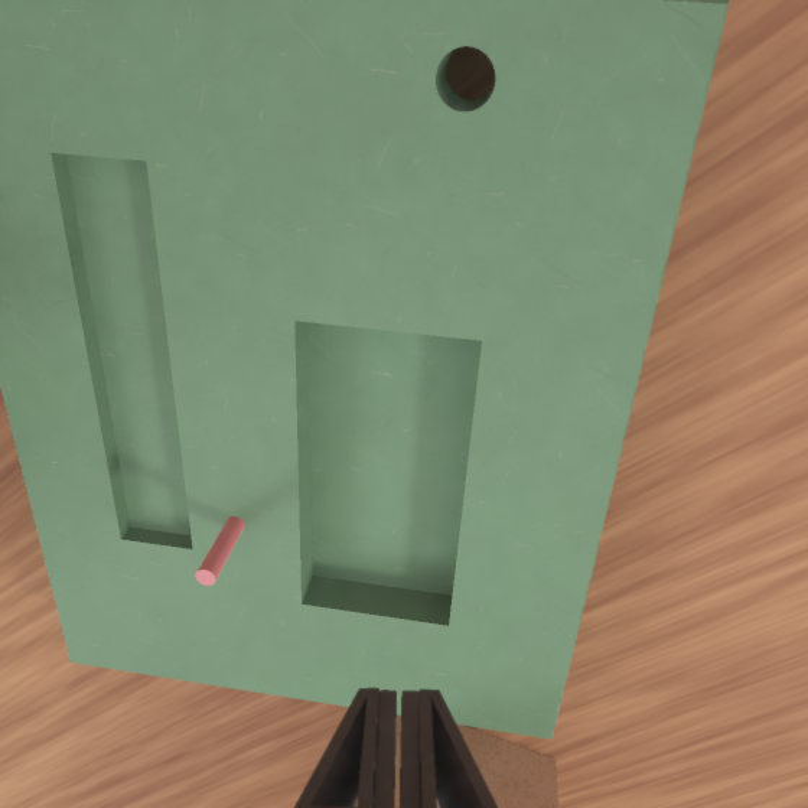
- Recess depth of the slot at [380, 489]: 11 mm
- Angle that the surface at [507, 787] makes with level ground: 90°
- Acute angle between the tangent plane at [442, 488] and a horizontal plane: 0°
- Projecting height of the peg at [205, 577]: 19 mm
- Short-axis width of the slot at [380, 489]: 38 mm
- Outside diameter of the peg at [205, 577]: 5 mm
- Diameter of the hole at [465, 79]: 10 mm
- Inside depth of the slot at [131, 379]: 5 mm
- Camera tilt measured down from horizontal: 60°
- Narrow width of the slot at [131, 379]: 19 mm
